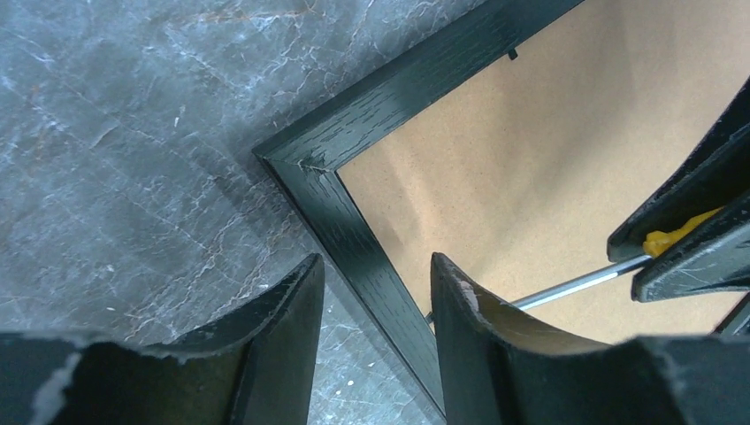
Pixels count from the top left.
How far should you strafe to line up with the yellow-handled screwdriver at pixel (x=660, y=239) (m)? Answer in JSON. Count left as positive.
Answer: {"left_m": -0.111}
